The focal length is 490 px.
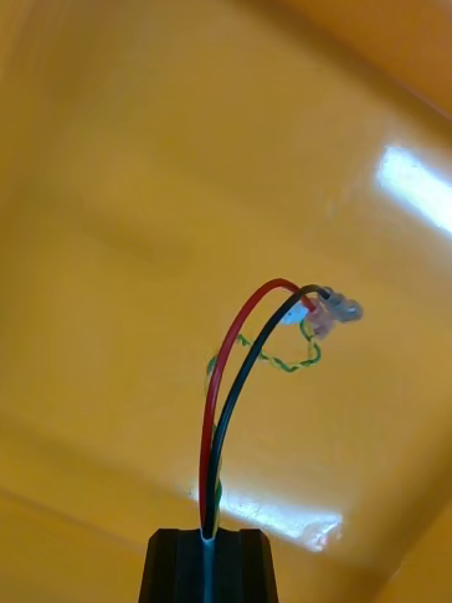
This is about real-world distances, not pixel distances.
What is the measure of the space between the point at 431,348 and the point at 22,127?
0.709 feet

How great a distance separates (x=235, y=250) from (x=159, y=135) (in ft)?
0.194

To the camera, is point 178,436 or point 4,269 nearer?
point 4,269

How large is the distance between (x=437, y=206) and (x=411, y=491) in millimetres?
158

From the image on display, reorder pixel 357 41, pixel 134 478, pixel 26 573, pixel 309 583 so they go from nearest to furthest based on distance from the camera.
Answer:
pixel 357 41, pixel 26 573, pixel 134 478, pixel 309 583

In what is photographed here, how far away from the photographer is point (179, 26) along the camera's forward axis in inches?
7.68

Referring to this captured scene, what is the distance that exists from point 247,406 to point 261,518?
0.071 meters

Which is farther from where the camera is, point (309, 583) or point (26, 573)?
point (309, 583)

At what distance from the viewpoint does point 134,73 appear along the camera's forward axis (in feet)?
0.652

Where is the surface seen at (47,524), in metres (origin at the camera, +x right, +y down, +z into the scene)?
(-0.093, 0.117, 0.252)

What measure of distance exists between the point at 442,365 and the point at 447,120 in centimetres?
11.8

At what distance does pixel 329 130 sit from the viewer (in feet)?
0.697

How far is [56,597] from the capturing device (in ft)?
0.725

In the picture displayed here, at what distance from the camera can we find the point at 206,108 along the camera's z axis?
0.205 metres

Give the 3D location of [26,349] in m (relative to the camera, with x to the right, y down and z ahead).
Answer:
(-0.094, 0.023, 0.228)

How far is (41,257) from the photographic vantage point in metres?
0.217

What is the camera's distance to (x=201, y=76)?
0.660 feet

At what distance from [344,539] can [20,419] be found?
7.54 inches

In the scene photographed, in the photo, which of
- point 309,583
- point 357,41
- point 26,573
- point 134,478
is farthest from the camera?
point 309,583

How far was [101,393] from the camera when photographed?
0.238 metres

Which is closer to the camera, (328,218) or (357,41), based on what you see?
(357,41)

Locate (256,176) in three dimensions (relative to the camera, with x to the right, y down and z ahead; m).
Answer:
(0.013, -0.054, 0.215)

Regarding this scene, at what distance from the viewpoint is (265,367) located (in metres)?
0.243
